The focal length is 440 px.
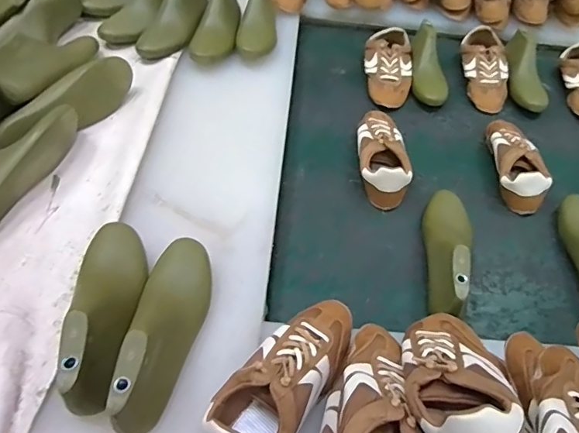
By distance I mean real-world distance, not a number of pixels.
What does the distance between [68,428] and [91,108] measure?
1.761ft

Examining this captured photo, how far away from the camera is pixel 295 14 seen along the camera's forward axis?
1.09m

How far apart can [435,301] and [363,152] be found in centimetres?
30.3

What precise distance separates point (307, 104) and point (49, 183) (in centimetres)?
51.3

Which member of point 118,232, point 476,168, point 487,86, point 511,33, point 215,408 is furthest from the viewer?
point 511,33

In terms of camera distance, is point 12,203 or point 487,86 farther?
point 487,86

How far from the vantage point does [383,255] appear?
2.351ft

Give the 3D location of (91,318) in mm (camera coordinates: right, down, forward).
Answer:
(-218, 114, 498)

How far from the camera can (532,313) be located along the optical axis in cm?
66.1

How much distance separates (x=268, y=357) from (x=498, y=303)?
1.304 feet

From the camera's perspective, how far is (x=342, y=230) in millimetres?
740

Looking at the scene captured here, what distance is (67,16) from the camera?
0.95 meters

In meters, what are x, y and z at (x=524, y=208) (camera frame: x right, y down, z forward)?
(0.428, -0.014, 0.771)

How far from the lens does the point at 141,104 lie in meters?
0.84

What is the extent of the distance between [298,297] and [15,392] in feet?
1.22

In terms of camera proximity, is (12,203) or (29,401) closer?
(29,401)

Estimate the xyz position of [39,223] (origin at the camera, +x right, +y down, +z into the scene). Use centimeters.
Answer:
(-36.9, 1.1, 67.6)

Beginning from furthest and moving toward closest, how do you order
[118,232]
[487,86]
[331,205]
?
[487,86] > [331,205] > [118,232]

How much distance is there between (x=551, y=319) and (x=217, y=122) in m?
0.66

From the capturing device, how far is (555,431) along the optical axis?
0.37m

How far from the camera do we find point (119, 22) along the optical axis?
0.95m

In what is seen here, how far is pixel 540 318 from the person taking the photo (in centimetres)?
65.3

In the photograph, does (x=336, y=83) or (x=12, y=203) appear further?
(x=336, y=83)
